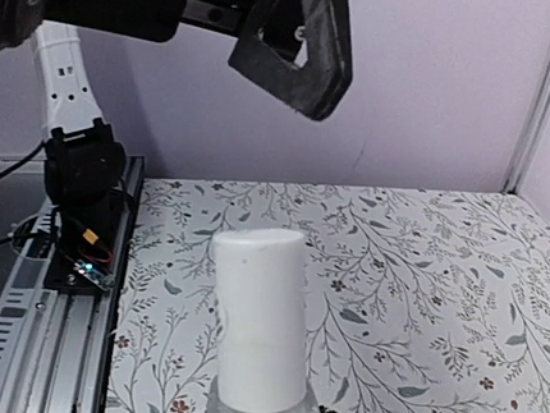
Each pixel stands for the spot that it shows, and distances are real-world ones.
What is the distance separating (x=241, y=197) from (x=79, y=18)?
0.510 metres

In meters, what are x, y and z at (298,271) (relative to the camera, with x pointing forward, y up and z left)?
(0.068, -0.010, -0.004)

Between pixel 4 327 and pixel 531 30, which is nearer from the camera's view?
pixel 4 327

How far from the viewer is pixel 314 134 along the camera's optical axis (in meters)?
0.723

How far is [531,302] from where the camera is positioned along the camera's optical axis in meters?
0.515

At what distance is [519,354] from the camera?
435 millimetres

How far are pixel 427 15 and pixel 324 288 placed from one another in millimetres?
464

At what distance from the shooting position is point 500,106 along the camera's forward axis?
73.9 centimetres

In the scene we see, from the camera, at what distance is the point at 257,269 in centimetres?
6.5

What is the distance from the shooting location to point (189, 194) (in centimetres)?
62.8

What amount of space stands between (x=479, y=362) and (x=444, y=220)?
11.05 inches

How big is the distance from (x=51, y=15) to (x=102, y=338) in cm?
34.4

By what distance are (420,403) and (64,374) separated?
0.336 m

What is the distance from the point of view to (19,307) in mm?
399

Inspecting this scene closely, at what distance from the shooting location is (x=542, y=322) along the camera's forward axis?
1.583 ft

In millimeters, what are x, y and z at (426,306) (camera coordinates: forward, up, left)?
(492, -119, -182)

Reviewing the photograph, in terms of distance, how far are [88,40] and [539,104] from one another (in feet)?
2.657

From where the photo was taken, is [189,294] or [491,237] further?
[491,237]

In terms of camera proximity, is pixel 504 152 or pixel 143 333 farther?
pixel 504 152

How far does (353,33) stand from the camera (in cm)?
63.6

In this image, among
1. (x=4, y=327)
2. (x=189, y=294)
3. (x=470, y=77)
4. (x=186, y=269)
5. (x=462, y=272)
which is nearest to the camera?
(x=4, y=327)

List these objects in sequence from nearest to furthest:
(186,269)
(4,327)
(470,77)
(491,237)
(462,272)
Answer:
1. (4,327)
2. (186,269)
3. (462,272)
4. (491,237)
5. (470,77)

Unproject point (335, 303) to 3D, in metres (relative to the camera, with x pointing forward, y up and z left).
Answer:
(0.480, -0.109, -0.069)
